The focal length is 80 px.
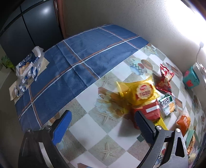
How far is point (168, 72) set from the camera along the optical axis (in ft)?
0.655

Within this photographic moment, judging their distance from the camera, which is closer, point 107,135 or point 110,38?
point 107,135

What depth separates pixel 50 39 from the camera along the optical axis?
2.706ft

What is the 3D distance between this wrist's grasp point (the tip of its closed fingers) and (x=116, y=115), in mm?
63

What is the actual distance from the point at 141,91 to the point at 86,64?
17.9 cm

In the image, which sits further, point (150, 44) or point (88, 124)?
point (150, 44)

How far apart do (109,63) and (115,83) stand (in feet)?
0.239

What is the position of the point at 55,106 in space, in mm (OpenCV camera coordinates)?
(-122, 45, 177)

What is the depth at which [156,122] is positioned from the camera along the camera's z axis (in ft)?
0.496

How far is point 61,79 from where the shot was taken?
8.32 inches

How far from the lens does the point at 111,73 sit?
226mm

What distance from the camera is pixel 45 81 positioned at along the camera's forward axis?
207 mm

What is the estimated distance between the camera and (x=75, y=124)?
0.162 metres

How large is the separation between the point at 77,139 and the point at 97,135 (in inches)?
1.87

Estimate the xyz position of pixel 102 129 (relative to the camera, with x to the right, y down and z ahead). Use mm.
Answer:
(0, 90, 162)

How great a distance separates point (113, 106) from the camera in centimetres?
18.5

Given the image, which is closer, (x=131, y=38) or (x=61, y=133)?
(x=61, y=133)

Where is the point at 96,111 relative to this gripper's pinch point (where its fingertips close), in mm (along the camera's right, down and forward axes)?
(-13, 17, 49)

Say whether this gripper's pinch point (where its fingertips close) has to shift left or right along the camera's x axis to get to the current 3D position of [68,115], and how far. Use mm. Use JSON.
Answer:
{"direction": "left", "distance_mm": 50}

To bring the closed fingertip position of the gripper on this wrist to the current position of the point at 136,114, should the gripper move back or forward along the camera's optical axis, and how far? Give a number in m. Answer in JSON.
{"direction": "back", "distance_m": 0.028}

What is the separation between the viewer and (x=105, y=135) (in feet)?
0.512

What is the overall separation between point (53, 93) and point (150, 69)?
331 mm

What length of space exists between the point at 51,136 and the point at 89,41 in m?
0.344

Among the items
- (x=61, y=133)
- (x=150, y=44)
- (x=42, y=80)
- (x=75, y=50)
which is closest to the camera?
(x=61, y=133)

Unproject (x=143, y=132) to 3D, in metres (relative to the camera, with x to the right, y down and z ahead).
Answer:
(0.050, 0.053, 0.077)

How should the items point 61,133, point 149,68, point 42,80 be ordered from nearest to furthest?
point 61,133
point 42,80
point 149,68

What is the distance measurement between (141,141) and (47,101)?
0.893 ft
